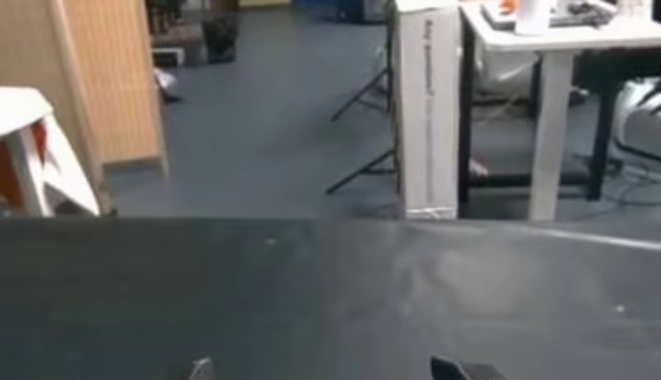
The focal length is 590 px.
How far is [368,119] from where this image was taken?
11.210 ft

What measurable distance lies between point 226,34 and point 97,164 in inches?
120.31

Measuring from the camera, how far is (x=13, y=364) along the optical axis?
0.403 meters

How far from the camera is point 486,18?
1.412 metres

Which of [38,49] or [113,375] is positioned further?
[38,49]

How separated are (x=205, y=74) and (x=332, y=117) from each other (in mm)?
1646

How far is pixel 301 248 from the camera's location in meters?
0.527

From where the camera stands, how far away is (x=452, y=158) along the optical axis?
1.264 metres

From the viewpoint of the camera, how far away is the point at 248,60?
195.00 inches

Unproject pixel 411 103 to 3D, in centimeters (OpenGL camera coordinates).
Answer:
(16.0, 17.4, -122.1)

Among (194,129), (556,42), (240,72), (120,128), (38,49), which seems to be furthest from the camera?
(240,72)

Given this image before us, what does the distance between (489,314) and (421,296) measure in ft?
0.171

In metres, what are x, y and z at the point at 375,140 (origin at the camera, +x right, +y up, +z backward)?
(0.226, 0.250, -3.105)

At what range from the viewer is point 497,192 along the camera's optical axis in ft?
7.984

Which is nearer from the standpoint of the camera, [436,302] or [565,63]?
[436,302]

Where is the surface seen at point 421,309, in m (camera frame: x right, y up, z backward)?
(0.067, -0.089, -0.438)

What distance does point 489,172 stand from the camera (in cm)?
260.8

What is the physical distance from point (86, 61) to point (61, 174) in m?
1.390

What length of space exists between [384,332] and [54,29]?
207.1cm

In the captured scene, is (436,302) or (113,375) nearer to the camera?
(113,375)

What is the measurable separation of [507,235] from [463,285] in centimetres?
8.8

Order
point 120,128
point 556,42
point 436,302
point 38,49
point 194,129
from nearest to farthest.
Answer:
point 436,302, point 556,42, point 38,49, point 120,128, point 194,129

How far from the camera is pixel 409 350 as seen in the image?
397mm
